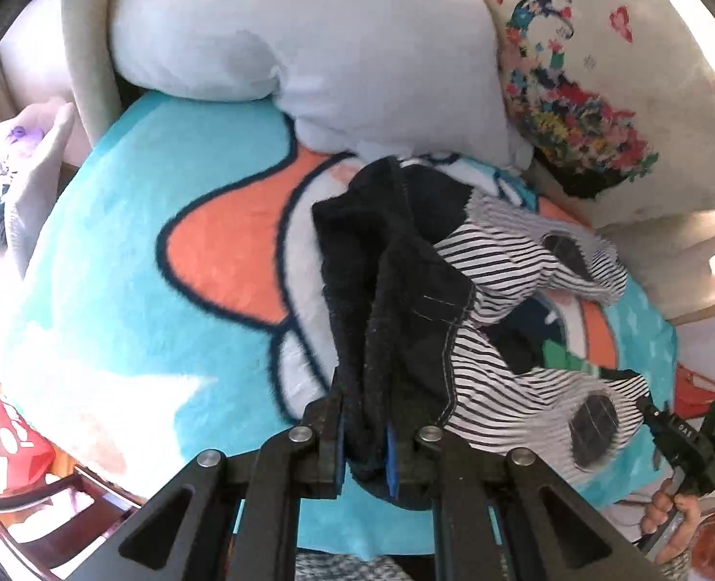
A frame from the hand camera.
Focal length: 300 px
(1) Need depth of the turquoise cartoon blanket near <124, 242> from the camera. [centimeters]
Solution: 16
(2) Ranking the pale blue pillow near <318, 53> and the pants near <504, 282> by distance from the camera, which comes out farther?
Solution: pants
(3) farther from camera: the point at <457, 62> or the point at <281, 121>?
Solution: point at <281, 121>
(4) I'd like to know the distance between the turquoise cartoon blanket near <124, 242> and the pants near <504, 282>. [centimeters]
Solution: 27
(5) How much is the distance from the point at <223, 302> to the pale blue pillow near <318, 53>? [centimeters]
Solution: 18
(6) Judging from the image, how far is the point at <549, 160> from the point at <457, 62>? [centimeters]
Solution: 16
(7) hey which is further back, the point at <397, 112> or the point at <549, 160>
Solution: point at <549, 160>
(8) Can you tell how far the point at <550, 211> is from the camera? [centimeters]
Solution: 31
